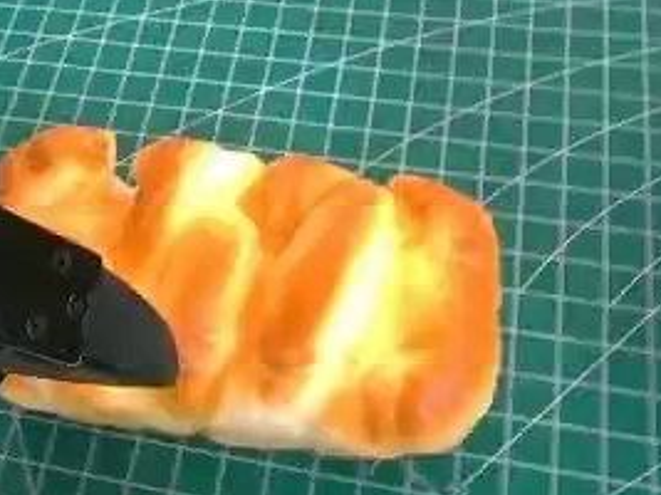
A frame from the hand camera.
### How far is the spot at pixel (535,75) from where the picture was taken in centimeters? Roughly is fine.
26 cm

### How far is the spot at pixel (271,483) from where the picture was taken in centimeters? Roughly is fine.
21 cm

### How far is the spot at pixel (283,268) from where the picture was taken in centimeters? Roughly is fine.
18 cm

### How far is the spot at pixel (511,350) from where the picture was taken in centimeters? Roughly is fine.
23 cm

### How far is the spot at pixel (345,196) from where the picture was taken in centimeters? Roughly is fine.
19 cm

